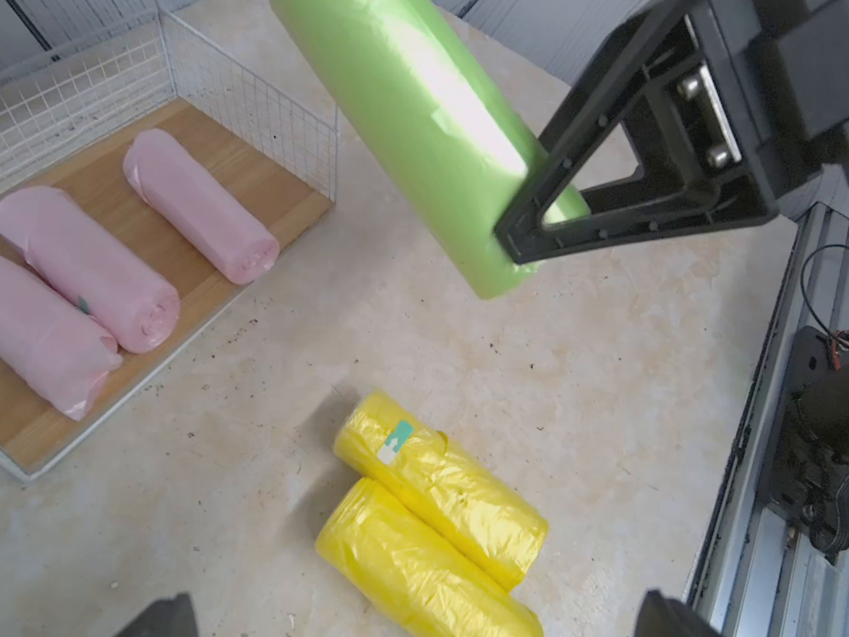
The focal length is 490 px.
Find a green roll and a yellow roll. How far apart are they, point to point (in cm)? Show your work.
Green roll: pixel (450, 142), depth ≈ 16.8 cm
Yellow roll: pixel (416, 578), depth ≈ 26.3 cm
Gap in the image plane ≈ 18.5 cm
Depth gap = 26.3 − 16.8 = 9.5 cm
Total distance = √(gap in the image plane² + depth gap²) = √(18.5² + 9.5²) = 20.8 cm
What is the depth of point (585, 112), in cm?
14.6
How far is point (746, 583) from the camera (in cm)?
34.5
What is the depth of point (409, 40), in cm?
16.1
